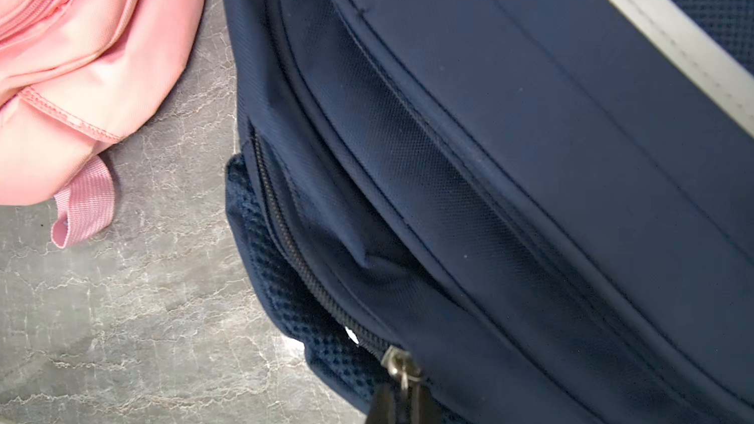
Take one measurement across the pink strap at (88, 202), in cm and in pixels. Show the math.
Actual size ~ 5.7 cm
Edges: (52, 238), (112, 179)
Size in the image = sqrt((112 - 52)**2 + (238 - 179)**2) = 84 px
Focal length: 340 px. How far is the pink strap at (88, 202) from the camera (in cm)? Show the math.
Distance from the camera = focal length * actual size / size in the image = 340 * 5.7 / 84 = 23.1 cm
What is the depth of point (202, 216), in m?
0.226
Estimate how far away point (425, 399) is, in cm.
8.2
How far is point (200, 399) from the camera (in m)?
0.231
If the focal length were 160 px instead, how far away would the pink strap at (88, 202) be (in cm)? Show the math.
Distance from the camera = focal length * actual size / size in the image = 160 * 5.7 / 84 = 10.9 cm
